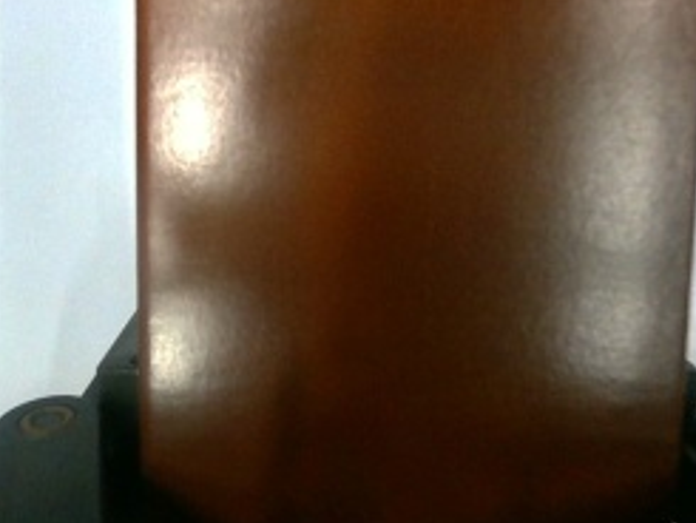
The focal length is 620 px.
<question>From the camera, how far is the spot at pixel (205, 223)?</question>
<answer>6.6 cm</answer>
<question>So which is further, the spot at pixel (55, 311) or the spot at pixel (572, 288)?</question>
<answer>The spot at pixel (55, 311)</answer>
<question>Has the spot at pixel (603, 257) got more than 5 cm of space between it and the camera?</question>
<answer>Yes</answer>
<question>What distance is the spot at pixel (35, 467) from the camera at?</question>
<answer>6.2 cm</answer>
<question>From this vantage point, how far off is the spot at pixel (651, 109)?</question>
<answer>6.5 cm</answer>
